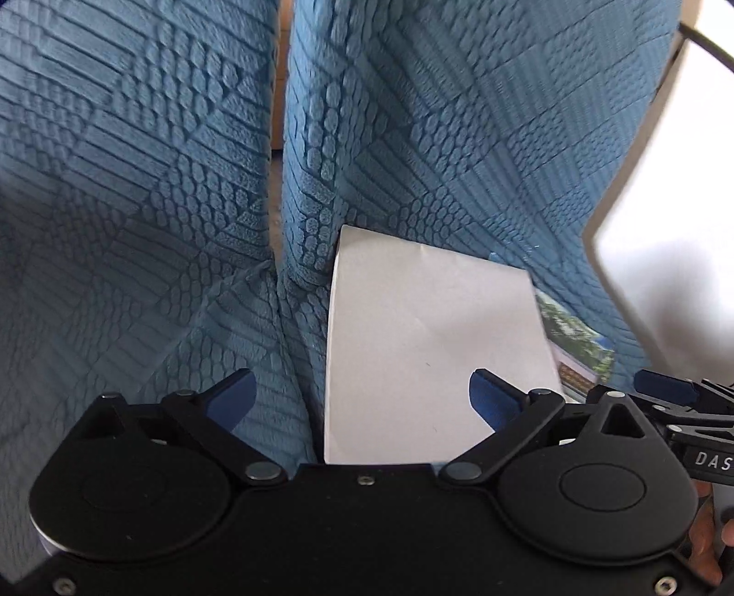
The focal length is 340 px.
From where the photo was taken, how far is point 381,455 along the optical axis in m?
0.191

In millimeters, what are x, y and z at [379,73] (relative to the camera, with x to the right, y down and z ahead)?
(6, -120, 160)

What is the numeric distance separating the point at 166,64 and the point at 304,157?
108 millimetres

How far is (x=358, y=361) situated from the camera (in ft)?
0.717

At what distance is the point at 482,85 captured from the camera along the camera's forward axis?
188 mm

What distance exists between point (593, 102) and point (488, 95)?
127 mm

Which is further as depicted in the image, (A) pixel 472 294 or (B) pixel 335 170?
(A) pixel 472 294

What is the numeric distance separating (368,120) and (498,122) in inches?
4.15

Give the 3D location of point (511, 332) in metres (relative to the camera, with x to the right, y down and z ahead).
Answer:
(0.120, 0.036, 0.265)

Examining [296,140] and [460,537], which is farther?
[296,140]

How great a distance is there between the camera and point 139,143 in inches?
6.70

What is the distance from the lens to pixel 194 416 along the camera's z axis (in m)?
0.075

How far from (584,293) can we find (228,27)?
0.399m

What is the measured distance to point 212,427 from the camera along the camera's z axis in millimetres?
71

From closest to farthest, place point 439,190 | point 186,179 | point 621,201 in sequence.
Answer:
1. point 186,179
2. point 439,190
3. point 621,201

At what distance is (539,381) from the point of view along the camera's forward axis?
24.5cm

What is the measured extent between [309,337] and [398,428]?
8.5 centimetres

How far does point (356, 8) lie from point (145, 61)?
12.6 centimetres

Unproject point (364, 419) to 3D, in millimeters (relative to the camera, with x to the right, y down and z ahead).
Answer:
(-2, 81, 200)

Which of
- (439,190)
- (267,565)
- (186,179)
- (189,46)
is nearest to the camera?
(267,565)

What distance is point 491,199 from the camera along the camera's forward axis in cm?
26.9

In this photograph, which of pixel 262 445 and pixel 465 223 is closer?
pixel 262 445

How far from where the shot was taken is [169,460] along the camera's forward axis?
0.054 metres
